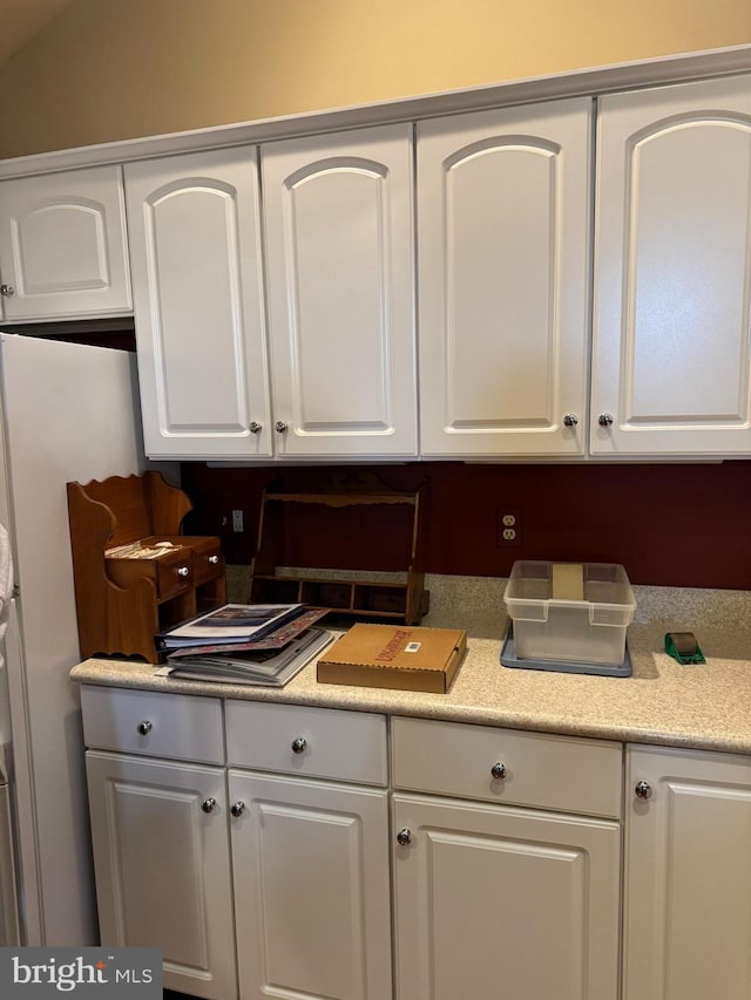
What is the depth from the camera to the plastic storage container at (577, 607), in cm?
161.7
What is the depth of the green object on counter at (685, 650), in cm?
164.8
